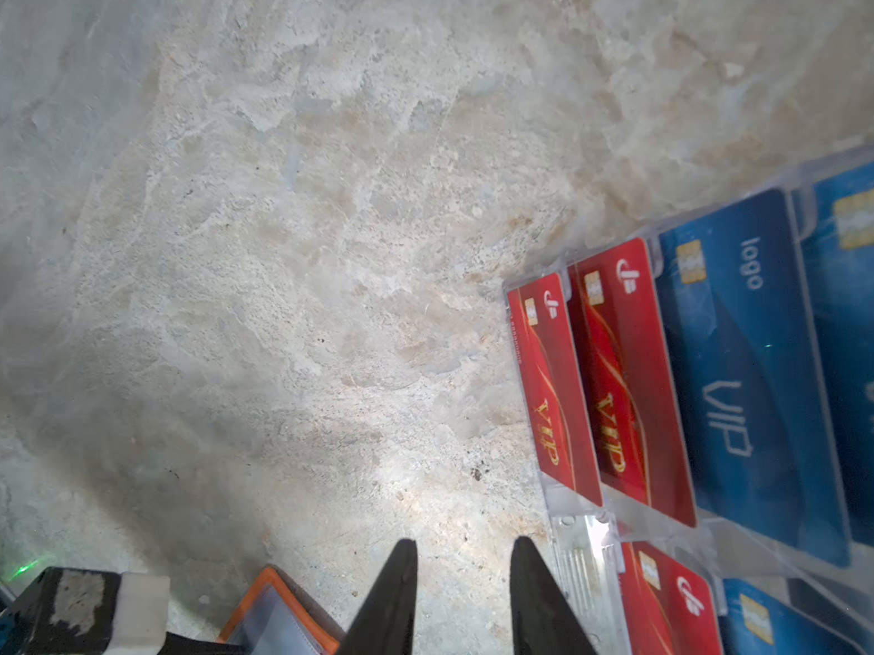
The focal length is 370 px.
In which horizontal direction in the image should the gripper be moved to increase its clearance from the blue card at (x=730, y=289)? left
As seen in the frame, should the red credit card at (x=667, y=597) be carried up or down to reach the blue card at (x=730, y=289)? up
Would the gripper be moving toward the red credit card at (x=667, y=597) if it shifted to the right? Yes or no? yes
